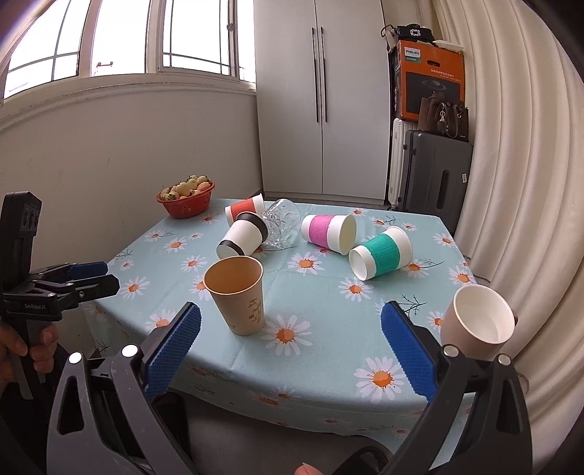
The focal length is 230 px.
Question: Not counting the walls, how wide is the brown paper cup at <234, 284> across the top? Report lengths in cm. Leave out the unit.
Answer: 6.4

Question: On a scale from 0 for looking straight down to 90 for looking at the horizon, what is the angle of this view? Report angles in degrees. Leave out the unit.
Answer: 59

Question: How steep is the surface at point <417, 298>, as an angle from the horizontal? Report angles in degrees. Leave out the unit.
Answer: 0

